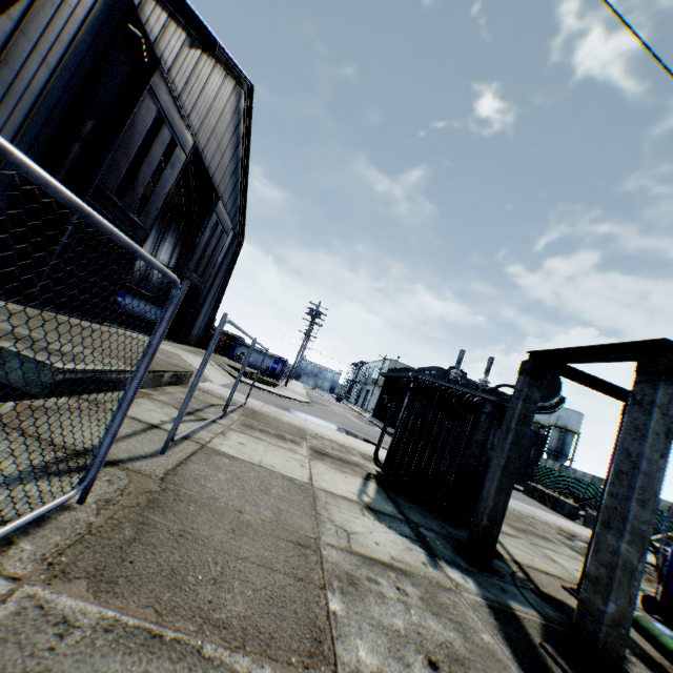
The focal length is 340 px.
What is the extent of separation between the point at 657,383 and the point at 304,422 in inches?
464

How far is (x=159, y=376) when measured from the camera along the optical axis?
9.13m

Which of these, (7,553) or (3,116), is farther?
(3,116)

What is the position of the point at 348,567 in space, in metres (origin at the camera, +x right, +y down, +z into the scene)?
(0.13, 2.56, 3.73)

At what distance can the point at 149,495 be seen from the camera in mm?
3580

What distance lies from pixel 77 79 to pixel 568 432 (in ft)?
220

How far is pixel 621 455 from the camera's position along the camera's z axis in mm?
3781

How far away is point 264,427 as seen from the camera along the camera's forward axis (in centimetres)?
963

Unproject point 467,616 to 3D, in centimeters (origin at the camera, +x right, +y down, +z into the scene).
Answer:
(143, 306, 368)

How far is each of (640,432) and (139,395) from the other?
8718 millimetres

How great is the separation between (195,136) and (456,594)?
21.3 metres

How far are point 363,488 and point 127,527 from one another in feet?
17.1

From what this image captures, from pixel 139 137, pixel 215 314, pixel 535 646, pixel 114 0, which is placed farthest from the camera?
pixel 215 314

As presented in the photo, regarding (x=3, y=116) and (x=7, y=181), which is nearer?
(x=3, y=116)

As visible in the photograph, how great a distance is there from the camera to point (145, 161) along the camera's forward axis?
14.6 m

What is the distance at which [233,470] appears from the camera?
5293 mm

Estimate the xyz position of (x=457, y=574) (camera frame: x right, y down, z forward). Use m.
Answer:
(1.70, 3.33, 4.70)

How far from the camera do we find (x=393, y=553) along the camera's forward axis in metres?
4.56

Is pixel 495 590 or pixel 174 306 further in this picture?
pixel 495 590

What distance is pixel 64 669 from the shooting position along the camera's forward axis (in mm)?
1670

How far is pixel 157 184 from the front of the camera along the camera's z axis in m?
16.0

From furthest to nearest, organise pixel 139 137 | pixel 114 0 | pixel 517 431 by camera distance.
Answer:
pixel 139 137 → pixel 114 0 → pixel 517 431

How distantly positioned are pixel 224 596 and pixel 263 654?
536mm
